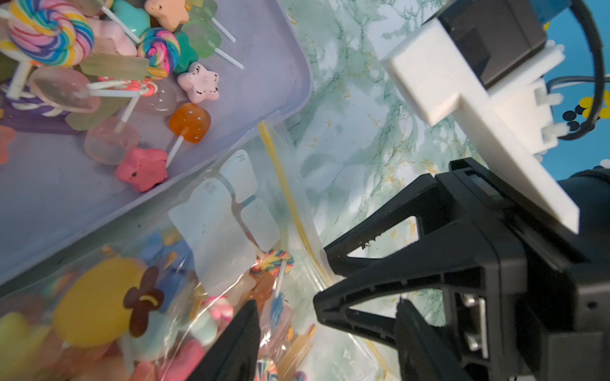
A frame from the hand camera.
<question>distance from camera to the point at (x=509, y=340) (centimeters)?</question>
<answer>9.8</answer>
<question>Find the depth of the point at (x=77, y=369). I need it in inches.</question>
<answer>4.1</answer>
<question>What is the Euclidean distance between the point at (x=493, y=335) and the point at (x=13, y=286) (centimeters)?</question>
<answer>19.9</answer>
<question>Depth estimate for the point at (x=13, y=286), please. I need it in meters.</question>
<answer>0.128</answer>
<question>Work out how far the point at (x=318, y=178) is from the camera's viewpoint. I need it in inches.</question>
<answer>8.8</answer>
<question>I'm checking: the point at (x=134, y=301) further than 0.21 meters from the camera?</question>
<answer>no</answer>
